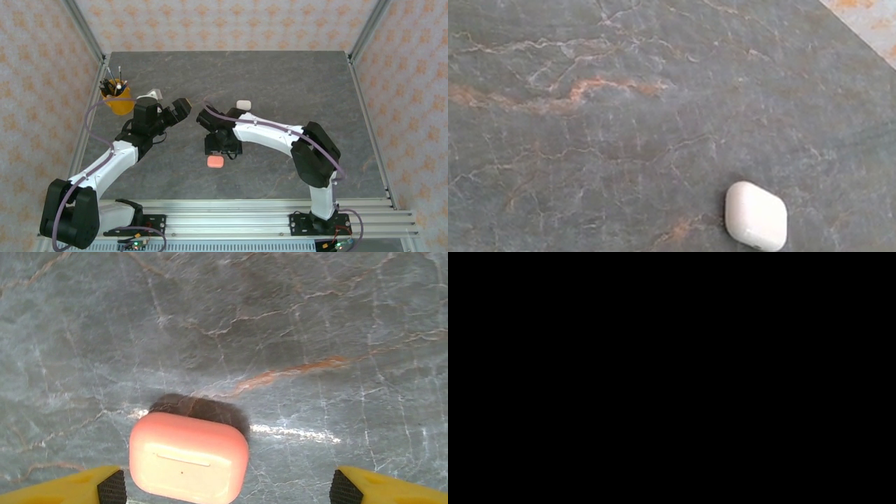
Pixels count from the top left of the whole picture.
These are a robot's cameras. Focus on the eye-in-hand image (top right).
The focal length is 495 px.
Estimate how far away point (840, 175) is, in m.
0.498
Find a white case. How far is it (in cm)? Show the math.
Pixel: (756, 216)
Edges: (742, 243), (768, 191)
Size in pixels = sqrt((768 - 742)^2 + (243 - 191)^2) = 58 px
True size ≈ 4.4 cm
Distance = focal length * true size / size in pixels = 495 * 4.4 / 58 = 37.6 cm
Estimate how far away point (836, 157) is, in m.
0.506
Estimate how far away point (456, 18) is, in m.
0.264
